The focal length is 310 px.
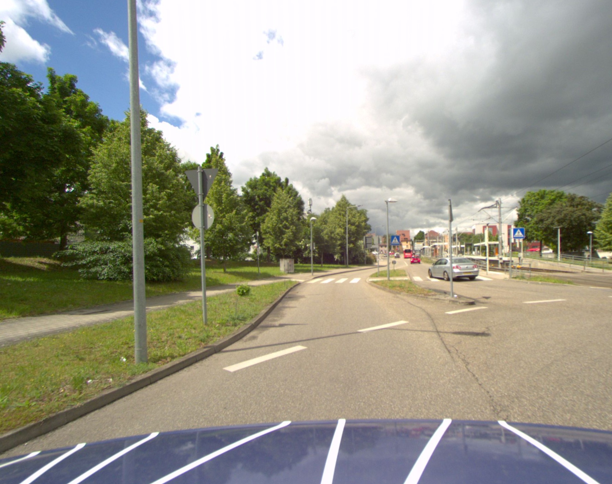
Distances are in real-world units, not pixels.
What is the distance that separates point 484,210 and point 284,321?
34.4 m

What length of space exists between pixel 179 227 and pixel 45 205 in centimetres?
1044

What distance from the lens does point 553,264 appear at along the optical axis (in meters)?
29.1

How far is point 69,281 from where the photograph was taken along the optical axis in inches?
618

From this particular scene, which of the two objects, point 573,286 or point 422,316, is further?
point 573,286

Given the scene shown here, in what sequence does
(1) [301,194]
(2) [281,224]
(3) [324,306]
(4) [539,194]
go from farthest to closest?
(4) [539,194] > (1) [301,194] > (2) [281,224] > (3) [324,306]

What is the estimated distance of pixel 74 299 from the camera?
1126 cm

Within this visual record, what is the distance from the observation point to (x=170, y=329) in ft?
24.2

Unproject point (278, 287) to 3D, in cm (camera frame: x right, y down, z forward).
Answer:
(-138, 252, 1733)

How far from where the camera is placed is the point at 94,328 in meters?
7.44

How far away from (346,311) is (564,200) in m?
57.1

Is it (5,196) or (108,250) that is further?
(108,250)

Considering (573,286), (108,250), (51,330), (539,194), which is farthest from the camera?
(539,194)

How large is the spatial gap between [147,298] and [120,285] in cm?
189

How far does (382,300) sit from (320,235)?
27076 millimetres

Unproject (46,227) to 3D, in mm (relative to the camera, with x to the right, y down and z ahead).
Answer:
(-15880, -768, 21718)

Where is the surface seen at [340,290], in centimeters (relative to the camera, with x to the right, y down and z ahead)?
(198, 262, 1648)

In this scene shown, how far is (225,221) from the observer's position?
73.0 ft

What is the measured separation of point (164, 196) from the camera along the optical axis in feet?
52.6

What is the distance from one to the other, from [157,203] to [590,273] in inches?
1129

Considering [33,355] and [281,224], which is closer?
[33,355]

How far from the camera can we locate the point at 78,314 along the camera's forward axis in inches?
399

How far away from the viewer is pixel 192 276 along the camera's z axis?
19.7m
